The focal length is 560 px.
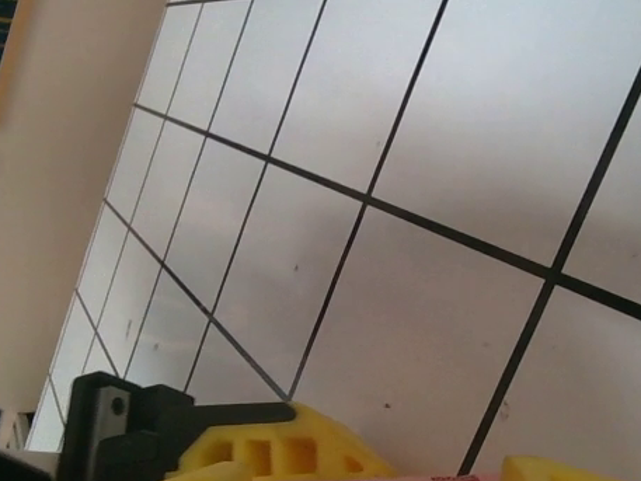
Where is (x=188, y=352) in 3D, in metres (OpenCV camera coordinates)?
(-0.082, 0.071, 0.350)

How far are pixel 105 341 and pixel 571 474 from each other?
0.468 m

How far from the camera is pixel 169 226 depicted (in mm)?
425

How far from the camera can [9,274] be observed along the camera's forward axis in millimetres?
624

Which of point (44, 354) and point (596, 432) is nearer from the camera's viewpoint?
point (596, 432)

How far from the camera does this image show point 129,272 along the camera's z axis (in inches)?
18.68

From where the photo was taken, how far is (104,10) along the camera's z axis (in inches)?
23.54

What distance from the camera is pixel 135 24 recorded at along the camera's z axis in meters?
0.611

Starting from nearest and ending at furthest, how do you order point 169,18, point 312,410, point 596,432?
point 596,432
point 312,410
point 169,18

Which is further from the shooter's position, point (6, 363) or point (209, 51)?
point (6, 363)

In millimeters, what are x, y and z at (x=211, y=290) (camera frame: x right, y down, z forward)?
(-67, 31, 345)

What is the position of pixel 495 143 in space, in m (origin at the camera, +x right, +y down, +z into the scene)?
(0.062, -0.034, 0.195)

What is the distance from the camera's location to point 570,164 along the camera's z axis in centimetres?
16.9

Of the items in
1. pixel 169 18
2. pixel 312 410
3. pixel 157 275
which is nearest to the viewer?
pixel 312 410

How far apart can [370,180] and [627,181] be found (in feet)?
0.374

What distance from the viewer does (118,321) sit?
47.0 centimetres

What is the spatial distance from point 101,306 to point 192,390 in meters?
0.216

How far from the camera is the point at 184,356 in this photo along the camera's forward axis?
35.4cm

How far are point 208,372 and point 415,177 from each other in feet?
0.581

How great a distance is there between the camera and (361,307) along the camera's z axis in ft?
0.760

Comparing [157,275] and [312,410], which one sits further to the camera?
[157,275]

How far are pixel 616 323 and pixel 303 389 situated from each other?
144mm

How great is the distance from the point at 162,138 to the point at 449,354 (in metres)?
0.368
